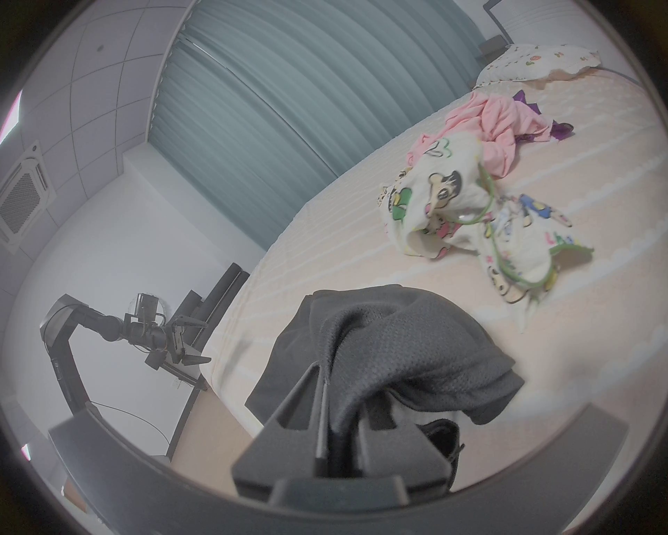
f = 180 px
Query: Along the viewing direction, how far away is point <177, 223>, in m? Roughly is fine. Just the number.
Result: 2.0
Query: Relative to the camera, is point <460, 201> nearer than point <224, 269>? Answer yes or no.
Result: Yes
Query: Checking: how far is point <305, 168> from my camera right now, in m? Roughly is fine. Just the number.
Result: 1.6
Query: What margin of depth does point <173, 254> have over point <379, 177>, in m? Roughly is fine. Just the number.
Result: 1.4
